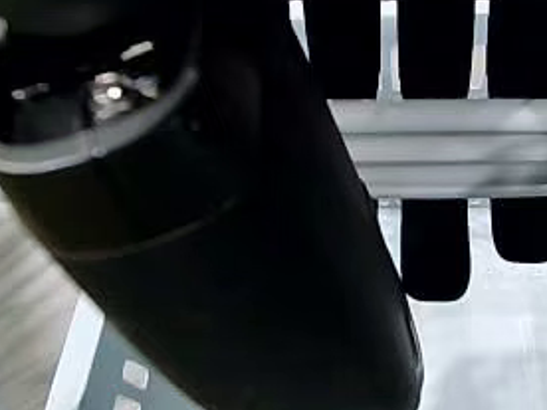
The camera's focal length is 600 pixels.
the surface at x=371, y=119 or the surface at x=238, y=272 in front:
The surface at x=238, y=272.
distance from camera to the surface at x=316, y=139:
0.070 m.
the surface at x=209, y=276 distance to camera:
0.068 m.
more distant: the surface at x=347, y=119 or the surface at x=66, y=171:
The surface at x=347, y=119.
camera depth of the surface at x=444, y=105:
0.101 m.
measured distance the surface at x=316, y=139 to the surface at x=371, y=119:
0.035 m.
